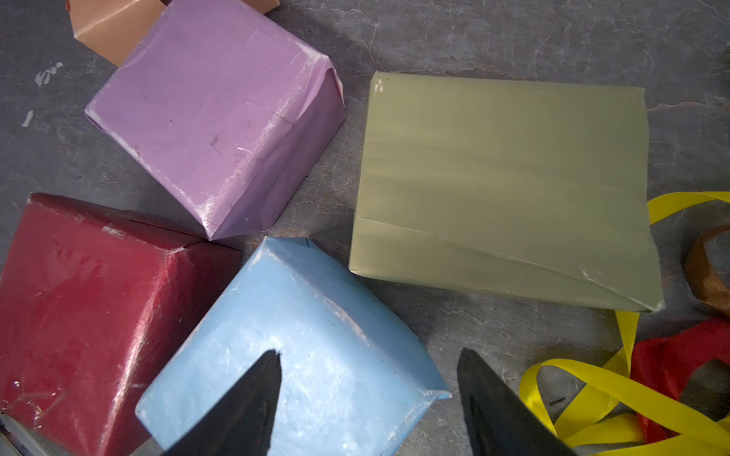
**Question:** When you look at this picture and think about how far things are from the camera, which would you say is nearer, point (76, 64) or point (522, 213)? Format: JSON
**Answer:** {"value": "point (522, 213)"}

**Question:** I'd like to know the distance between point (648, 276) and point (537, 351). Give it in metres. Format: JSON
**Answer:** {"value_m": 0.094}

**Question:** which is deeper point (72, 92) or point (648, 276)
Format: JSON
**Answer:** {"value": "point (72, 92)"}

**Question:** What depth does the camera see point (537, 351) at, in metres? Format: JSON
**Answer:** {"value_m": 0.202}

